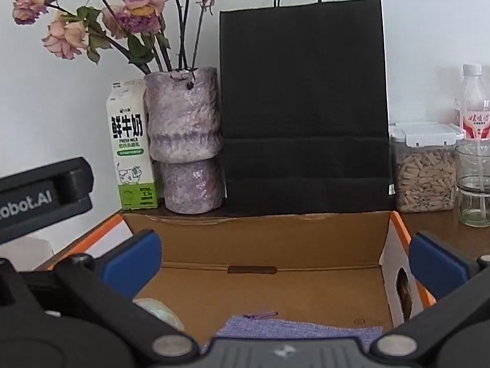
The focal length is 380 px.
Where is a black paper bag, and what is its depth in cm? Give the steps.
Position in the image: (306, 106)
Opposite edges: (221, 83), (385, 78)
Span in pixels = √((385 − 221)² + (83 − 78)²) = 164 px
Physical span ≈ 24.4 cm
Depth = focal length × physical span ÷ span in pixels = 380 × 24.4 ÷ 164 = 56.5 cm
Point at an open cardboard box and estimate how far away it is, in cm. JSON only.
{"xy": [265, 237], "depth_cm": 42.1}
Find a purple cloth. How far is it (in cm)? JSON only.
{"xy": [286, 330], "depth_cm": 30.8}
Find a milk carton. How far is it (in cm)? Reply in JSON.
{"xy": [132, 152], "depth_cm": 63.6}
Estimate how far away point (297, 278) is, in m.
0.408
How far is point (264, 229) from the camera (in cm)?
41.8
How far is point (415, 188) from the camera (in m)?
0.554
